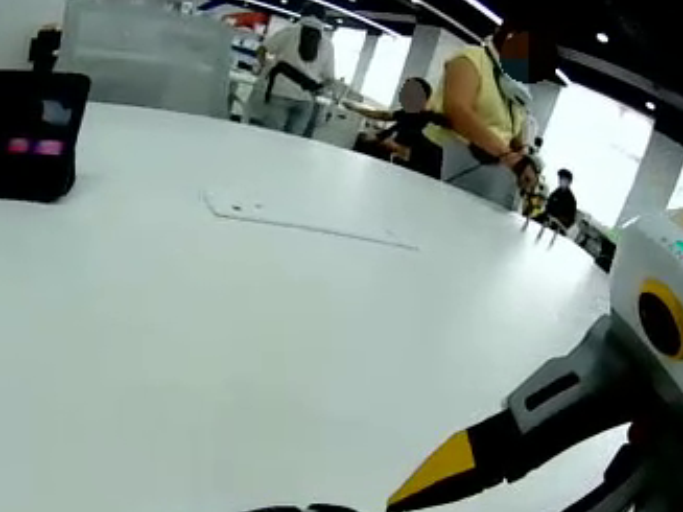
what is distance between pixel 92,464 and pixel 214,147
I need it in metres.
0.685 metres.
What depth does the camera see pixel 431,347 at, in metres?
0.395 metres.
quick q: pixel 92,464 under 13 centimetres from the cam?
Nope.
